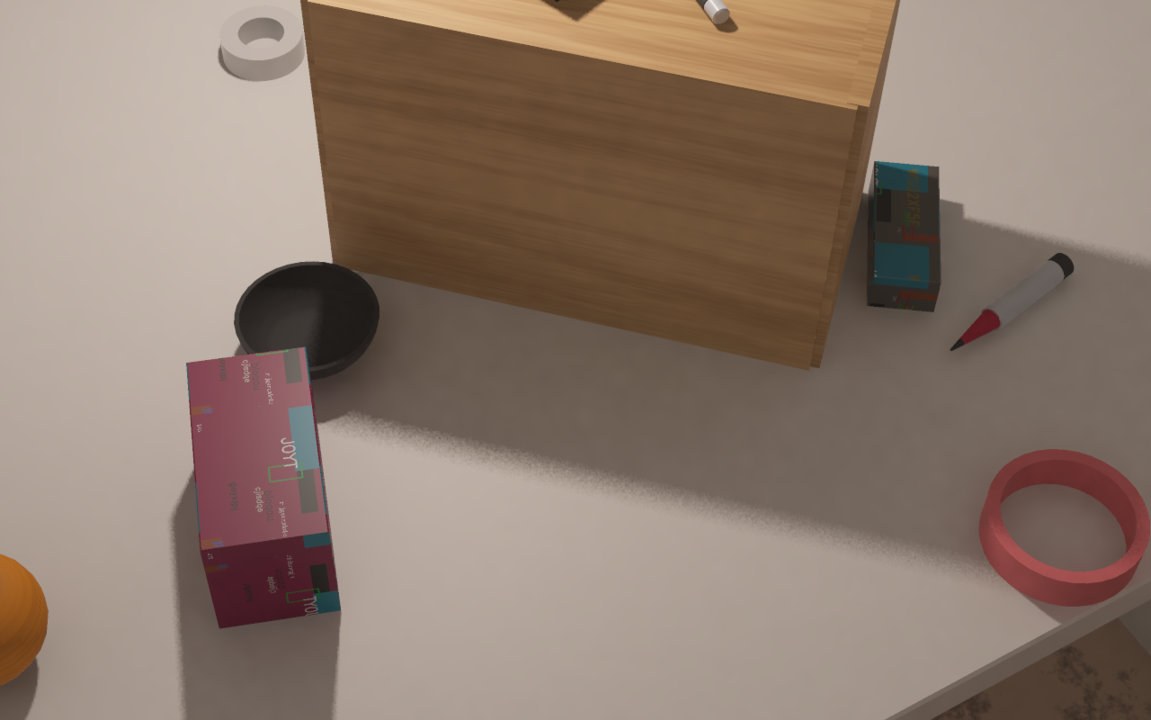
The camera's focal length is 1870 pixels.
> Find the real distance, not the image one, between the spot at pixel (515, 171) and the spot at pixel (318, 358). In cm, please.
about 17.2 cm
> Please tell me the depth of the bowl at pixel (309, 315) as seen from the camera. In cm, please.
about 115.5 cm
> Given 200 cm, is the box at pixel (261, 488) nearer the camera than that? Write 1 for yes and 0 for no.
1
